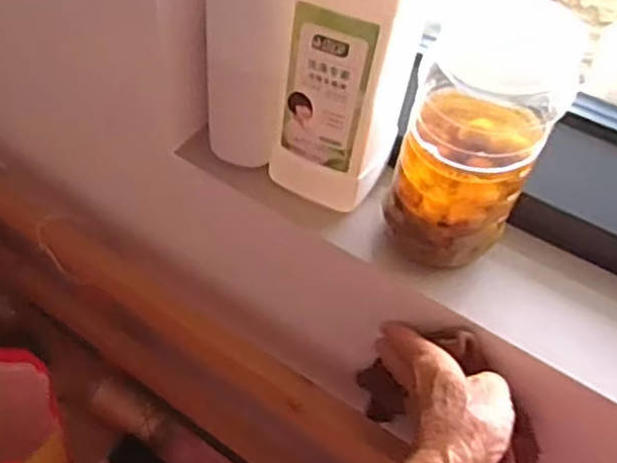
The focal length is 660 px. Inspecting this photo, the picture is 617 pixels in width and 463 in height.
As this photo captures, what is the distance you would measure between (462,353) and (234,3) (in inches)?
10.96

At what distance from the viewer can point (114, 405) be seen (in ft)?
2.609

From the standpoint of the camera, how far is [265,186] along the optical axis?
0.542 meters

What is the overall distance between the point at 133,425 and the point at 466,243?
0.510m

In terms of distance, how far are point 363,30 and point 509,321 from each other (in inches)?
8.45

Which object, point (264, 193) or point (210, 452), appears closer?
point (264, 193)

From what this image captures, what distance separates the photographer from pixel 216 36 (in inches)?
18.63

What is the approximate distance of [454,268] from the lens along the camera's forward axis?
49.2 centimetres

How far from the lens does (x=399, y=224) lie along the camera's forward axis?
483 mm

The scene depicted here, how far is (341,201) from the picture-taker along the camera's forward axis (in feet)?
1.690

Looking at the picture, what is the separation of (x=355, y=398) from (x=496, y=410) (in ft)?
0.675

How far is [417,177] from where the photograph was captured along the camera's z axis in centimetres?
45.1

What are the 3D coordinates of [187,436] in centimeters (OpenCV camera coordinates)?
(-15.5, 25.8, 81.4)

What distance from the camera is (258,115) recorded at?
0.510m

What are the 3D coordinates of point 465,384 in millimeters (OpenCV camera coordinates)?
(88, 92, 423)

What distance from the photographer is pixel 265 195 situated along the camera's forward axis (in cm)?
54.5

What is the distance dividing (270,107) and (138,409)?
473mm

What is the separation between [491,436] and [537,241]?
17.2 cm

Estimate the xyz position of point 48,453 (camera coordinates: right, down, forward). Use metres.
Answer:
(-0.232, 0.198, 0.549)

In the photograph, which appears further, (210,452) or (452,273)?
(210,452)
